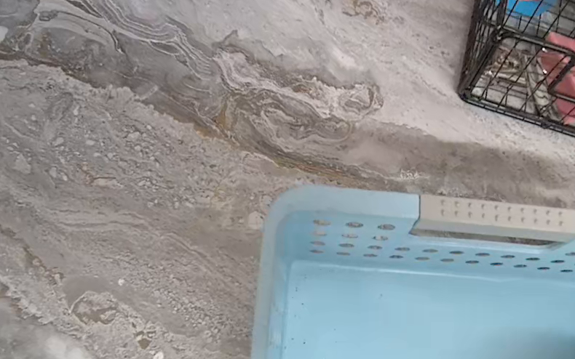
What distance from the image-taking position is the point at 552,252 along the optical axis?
22.9 cm

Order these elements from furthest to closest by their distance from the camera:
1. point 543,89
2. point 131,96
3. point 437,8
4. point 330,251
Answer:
point 437,8 → point 131,96 → point 543,89 → point 330,251

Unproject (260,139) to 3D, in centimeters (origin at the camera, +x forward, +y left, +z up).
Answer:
(30.5, 1.2, 2.0)

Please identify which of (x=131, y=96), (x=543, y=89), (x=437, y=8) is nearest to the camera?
(x=543, y=89)

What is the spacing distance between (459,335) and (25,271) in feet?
0.77

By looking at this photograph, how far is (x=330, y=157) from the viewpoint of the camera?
0.989 ft

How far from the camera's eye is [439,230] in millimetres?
233

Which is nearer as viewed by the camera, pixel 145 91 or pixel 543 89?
pixel 543 89

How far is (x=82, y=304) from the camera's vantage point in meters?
0.28

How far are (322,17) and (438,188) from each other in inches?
5.05

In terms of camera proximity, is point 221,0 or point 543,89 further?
point 221,0

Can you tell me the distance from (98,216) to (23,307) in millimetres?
54

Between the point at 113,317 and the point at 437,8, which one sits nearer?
the point at 113,317

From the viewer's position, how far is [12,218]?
11.56 inches

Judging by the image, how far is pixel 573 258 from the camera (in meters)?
0.23

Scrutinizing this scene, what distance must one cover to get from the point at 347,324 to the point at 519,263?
103 millimetres

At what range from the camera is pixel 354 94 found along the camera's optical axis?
314 millimetres

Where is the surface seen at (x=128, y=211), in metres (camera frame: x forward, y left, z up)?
(0.293, 0.082, -0.018)

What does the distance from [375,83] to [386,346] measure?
6.09 inches

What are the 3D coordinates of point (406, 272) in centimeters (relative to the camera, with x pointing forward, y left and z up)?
(27.7, -7.0, -5.1)

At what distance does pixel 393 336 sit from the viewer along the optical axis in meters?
0.27

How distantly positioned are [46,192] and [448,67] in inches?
9.70

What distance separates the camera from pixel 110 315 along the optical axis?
0.905 ft
